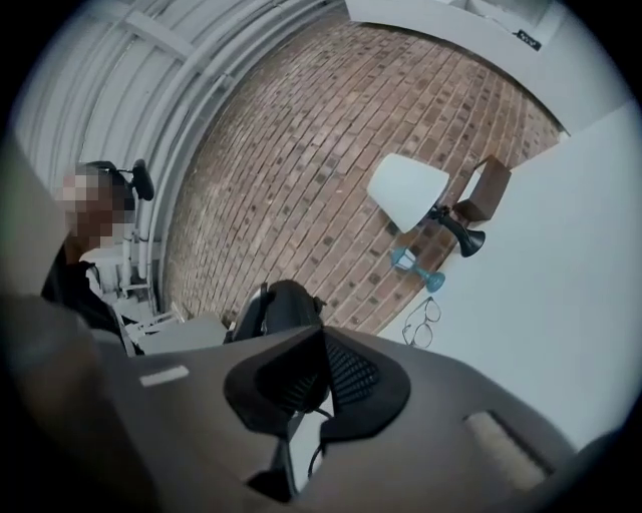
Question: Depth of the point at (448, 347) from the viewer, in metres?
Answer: 0.226 metres

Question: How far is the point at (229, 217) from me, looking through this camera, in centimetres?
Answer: 77.4 centimetres

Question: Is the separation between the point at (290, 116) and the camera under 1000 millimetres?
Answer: Yep

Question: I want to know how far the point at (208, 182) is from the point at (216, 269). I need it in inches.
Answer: 23.3 inches

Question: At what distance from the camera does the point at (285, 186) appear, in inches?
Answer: 25.5 inches

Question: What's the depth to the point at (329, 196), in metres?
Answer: 0.591 metres

